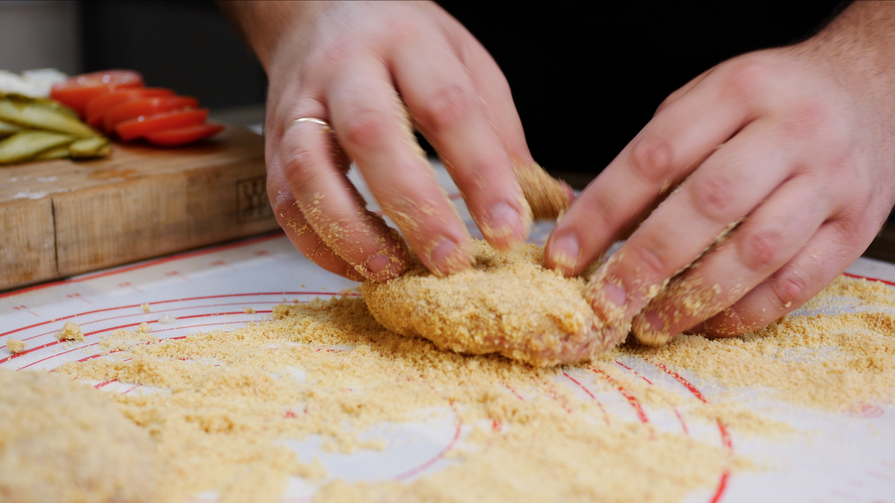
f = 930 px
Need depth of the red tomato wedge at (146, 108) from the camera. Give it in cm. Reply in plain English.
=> The distance from the camera to the red tomato wedge at (146, 108) comes out to 55.5 centimetres.
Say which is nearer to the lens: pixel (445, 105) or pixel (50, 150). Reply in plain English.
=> Of pixel (445, 105) and pixel (50, 150), the lower depth value goes to pixel (445, 105).
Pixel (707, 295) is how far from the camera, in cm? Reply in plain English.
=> From the viewpoint of this photo, pixel (707, 295) is 33.4 centimetres away.
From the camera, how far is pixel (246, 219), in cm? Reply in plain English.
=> Pixel (246, 219) has a depth from the camera of 50.3 centimetres.
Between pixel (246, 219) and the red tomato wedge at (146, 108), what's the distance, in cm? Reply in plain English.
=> A string stretched from pixel (246, 219) to the red tomato wedge at (146, 108) would measure 11.1 centimetres.
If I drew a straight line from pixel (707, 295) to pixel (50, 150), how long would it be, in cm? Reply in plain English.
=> Taking depth into account, pixel (707, 295) and pixel (50, 150) are 36.0 centimetres apart.
